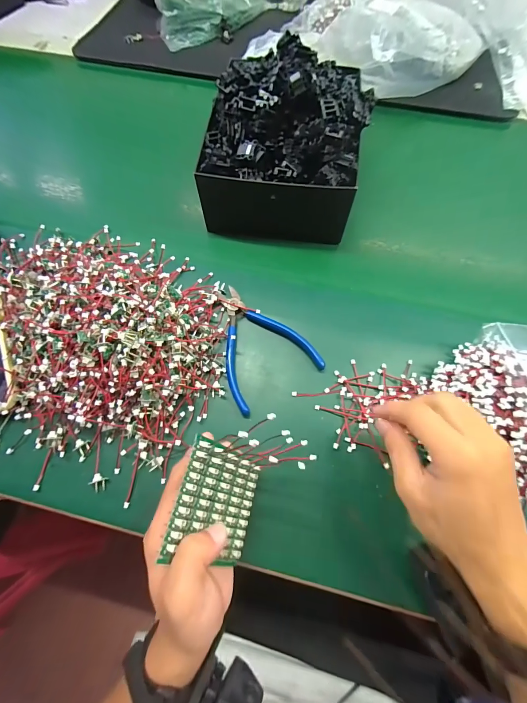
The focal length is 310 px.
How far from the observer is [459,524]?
0.197 metres

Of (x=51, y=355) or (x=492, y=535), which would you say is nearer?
(x=492, y=535)

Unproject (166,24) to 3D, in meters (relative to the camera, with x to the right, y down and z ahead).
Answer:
(-0.184, -0.621, 0.594)

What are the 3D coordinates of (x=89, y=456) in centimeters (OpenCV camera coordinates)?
(-17.4, 10.5, 31.3)

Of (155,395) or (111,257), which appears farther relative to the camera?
(111,257)

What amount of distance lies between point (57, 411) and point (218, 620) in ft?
0.764

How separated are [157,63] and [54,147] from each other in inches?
20.79

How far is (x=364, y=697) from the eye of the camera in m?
0.343

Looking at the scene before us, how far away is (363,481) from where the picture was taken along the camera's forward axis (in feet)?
1.011

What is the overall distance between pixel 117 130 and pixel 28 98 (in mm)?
233

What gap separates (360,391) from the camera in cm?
32.9

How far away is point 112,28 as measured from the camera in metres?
0.652

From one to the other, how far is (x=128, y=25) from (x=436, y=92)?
0.639 metres

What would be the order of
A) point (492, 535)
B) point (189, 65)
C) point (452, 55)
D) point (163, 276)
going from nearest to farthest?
point (492, 535), point (163, 276), point (452, 55), point (189, 65)

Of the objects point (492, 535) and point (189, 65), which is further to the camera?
point (189, 65)

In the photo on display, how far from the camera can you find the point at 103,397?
306 millimetres

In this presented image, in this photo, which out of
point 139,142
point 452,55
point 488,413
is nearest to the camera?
point 488,413

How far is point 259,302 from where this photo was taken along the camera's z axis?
388 millimetres

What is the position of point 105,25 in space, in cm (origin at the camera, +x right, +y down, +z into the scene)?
(-33.0, -68.0, 65.3)

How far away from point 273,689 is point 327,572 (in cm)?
16.7

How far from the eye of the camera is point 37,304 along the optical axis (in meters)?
0.338

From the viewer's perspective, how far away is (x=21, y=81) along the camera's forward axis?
723 millimetres

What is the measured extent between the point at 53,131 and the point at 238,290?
0.920m
